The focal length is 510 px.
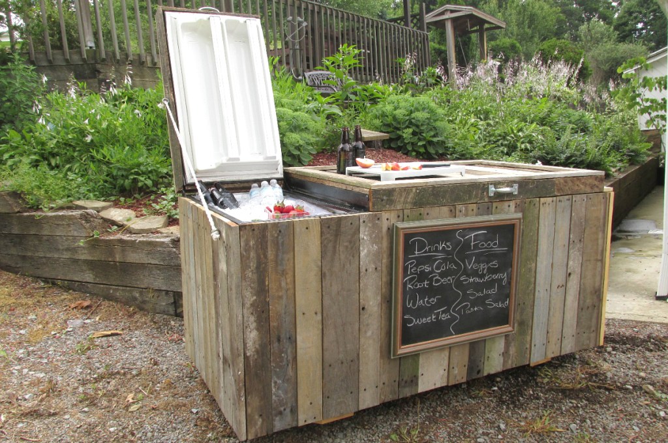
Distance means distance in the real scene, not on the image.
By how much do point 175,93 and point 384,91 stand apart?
3533mm

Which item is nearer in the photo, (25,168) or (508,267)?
(508,267)

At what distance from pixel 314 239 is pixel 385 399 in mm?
875

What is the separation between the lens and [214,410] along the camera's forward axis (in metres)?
2.67

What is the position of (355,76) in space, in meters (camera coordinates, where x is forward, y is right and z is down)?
(8.30, 0.35, -2.39)

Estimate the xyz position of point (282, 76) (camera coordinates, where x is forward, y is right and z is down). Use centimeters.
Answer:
(560, -57, -161)

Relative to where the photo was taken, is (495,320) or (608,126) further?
(608,126)

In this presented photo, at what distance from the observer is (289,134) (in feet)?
13.6

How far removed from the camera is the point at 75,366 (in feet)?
10.2

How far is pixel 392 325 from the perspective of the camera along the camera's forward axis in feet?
7.50

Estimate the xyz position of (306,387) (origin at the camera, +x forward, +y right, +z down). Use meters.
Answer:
(2.17, -0.12, 0.71)

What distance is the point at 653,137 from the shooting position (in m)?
9.12

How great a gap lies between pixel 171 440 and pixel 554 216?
2.21 metres

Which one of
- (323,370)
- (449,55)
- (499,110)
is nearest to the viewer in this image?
(323,370)

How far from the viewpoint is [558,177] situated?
261 cm

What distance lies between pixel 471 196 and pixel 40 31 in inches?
217

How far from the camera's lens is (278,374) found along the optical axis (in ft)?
6.89

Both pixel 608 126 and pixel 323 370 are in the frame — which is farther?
pixel 608 126

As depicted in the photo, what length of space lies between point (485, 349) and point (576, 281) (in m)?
0.66

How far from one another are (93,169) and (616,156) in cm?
639

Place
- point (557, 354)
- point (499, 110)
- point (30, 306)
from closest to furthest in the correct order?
1. point (557, 354)
2. point (30, 306)
3. point (499, 110)

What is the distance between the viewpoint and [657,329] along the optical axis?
11.7ft

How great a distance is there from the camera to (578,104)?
988 cm
